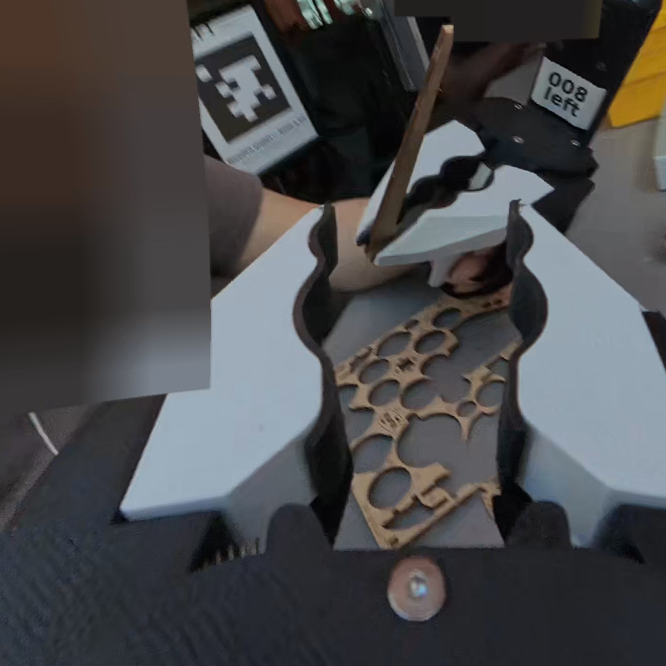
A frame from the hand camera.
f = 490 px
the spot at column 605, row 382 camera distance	7.3cm.
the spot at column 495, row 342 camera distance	33.5cm.
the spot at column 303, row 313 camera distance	9.8cm.
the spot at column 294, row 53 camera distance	132.5cm.
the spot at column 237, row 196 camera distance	45.7cm.
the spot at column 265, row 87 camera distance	88.2cm.
